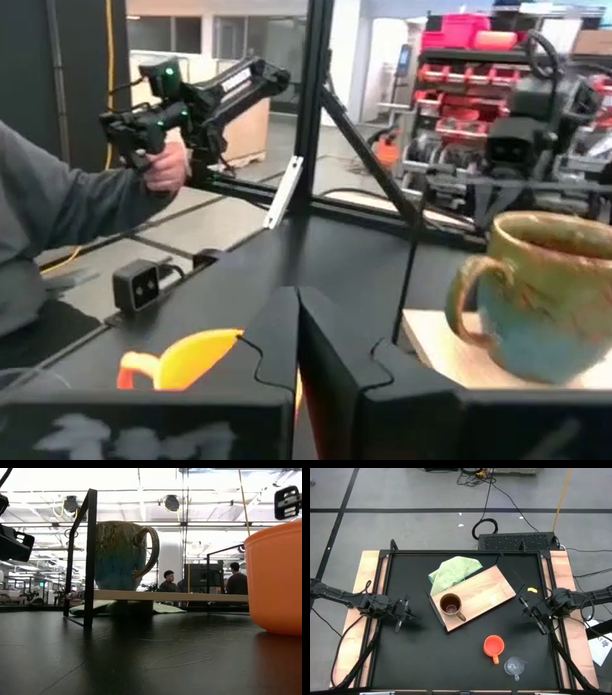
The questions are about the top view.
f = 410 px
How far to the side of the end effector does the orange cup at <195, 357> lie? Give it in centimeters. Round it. 5 cm left
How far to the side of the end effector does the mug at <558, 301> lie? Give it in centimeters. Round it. 19 cm right
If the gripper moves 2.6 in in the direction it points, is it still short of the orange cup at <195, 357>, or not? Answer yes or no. yes
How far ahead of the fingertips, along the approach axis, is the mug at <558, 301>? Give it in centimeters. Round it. 14 cm
